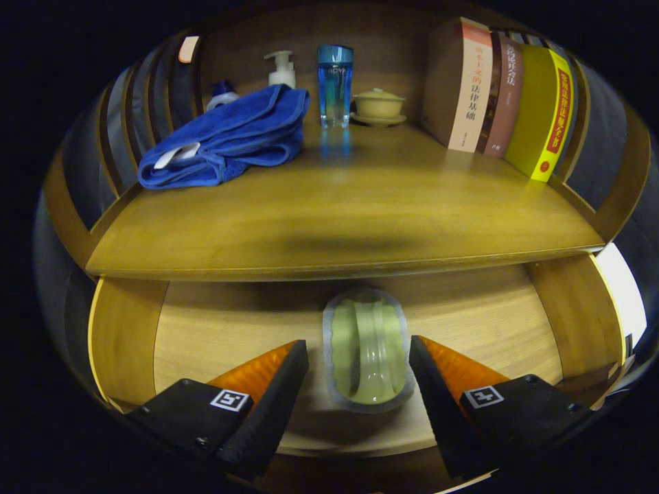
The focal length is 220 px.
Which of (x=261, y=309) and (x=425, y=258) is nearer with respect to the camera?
(x=425, y=258)

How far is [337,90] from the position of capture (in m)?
0.261

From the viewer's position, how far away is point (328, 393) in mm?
155

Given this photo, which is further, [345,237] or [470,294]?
[470,294]

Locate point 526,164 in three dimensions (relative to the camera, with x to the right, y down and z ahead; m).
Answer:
(0.237, -0.124, 0.178)

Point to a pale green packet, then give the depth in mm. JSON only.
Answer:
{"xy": [366, 350], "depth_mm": 143}

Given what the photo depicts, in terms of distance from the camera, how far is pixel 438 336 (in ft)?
0.604

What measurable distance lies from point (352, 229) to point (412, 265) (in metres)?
0.039

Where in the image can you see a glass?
(336,82)

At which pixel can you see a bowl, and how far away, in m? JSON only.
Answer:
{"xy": [378, 104], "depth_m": 0.253}

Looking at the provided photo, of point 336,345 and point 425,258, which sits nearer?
point 425,258

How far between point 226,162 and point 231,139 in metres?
0.023

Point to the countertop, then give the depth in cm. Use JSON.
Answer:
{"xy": [350, 206], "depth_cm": 13.8}

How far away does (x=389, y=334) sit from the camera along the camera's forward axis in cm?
15.6

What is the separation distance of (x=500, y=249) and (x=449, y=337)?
0.130 meters

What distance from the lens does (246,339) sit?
197 millimetres

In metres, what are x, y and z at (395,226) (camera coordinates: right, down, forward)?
(0.037, -0.013, 0.122)

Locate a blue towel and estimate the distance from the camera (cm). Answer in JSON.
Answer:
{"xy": [225, 138], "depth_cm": 15.8}

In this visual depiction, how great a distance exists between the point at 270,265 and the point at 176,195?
0.158 m

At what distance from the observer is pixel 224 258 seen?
0.115 metres

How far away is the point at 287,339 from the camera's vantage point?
19.5 centimetres

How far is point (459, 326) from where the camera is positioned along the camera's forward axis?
7.38 inches

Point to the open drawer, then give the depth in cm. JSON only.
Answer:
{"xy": [220, 328], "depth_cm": 20.5}
